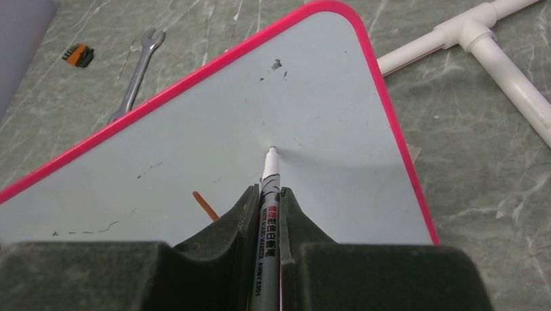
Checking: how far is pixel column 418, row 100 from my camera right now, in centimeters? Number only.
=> 38.3
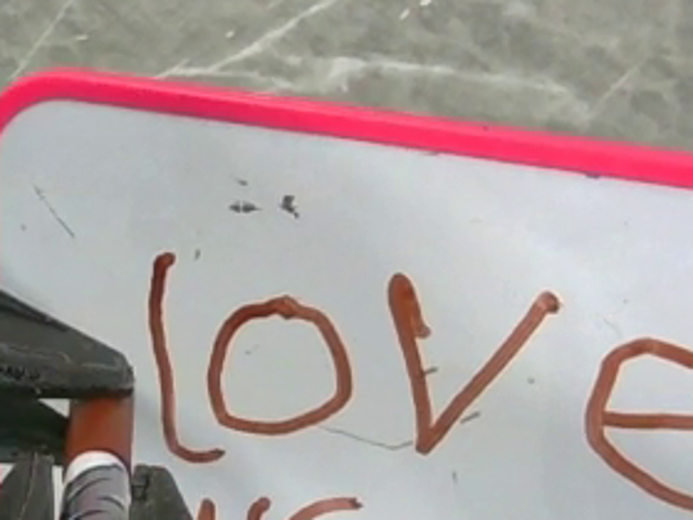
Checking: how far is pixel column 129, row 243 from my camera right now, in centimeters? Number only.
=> 24.1
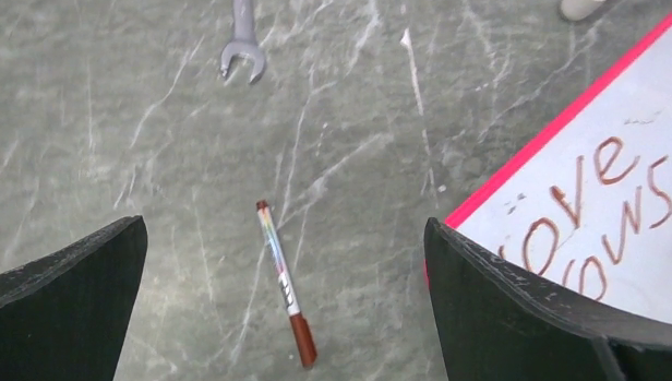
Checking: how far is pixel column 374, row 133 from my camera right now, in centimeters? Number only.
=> 46.0
